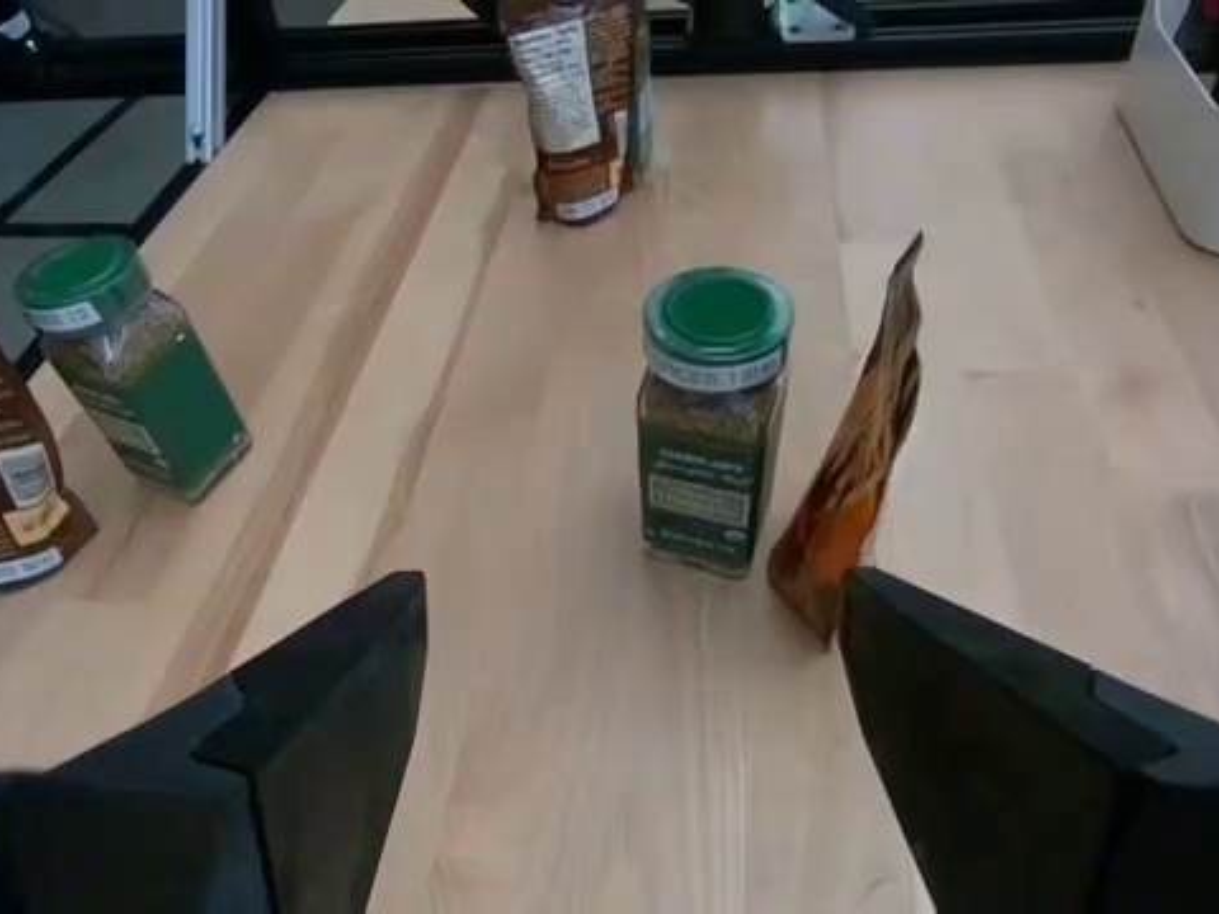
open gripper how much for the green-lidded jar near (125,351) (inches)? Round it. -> Approx. 2 in
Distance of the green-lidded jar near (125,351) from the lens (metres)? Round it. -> Approx. 0.30 m
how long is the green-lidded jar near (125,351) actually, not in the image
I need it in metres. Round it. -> Approx. 0.11 m
